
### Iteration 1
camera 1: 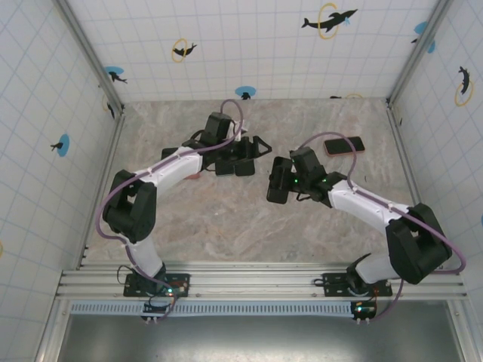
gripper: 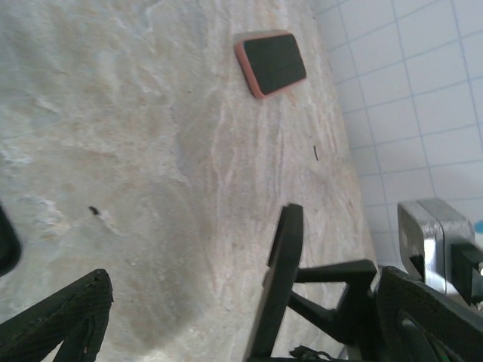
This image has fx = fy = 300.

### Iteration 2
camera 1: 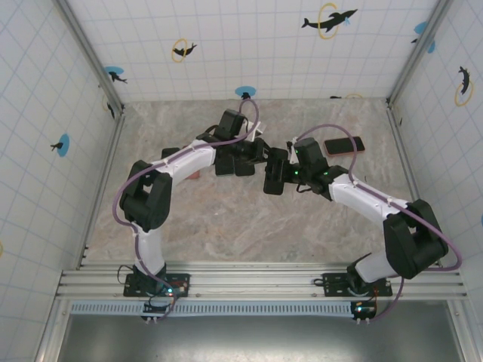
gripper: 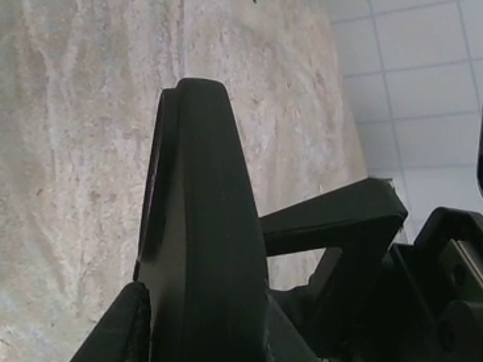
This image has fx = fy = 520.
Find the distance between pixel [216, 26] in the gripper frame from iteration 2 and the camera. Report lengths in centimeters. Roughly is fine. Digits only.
37
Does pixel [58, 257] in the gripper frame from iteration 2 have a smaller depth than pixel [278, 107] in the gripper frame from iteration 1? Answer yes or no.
Yes.
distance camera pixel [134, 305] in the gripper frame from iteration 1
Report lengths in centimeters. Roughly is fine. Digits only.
23
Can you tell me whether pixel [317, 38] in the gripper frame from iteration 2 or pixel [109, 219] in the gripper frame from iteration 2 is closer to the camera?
pixel [109, 219] in the gripper frame from iteration 2
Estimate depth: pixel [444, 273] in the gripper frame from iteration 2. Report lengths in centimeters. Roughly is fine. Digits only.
16
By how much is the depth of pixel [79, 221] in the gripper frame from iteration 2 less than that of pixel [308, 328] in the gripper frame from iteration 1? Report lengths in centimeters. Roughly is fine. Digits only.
14
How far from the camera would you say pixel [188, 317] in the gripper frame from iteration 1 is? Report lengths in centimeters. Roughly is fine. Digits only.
26
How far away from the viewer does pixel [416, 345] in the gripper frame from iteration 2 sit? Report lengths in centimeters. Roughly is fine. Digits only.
16
